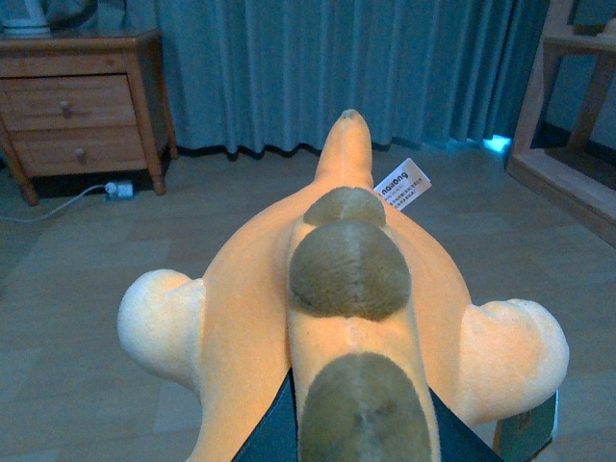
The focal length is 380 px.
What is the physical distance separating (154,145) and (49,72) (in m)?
0.355

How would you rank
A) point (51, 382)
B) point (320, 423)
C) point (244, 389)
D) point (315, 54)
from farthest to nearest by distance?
1. point (315, 54)
2. point (51, 382)
3. point (244, 389)
4. point (320, 423)

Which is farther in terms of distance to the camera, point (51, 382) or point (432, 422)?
point (51, 382)

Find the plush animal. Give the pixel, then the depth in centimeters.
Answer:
(346, 317), 7.2 centimeters

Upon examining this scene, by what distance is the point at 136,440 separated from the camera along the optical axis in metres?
0.636

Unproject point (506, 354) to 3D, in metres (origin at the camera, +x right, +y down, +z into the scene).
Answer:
(0.073, 0.044, 0.139)

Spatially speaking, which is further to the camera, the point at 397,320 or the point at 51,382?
the point at 51,382

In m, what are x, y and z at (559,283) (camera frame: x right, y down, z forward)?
(0.606, 0.116, 0.914)

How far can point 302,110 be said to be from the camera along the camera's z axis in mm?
1643

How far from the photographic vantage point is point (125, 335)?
0.157m

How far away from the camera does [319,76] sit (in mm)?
1552

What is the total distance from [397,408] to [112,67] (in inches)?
54.32

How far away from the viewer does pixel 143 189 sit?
53.00 inches

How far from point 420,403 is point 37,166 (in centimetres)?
155.6

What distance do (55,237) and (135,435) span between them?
2.397 feet

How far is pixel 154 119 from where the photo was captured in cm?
134.4

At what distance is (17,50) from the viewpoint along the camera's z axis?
1111mm

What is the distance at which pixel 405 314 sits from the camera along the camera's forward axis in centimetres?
7.5
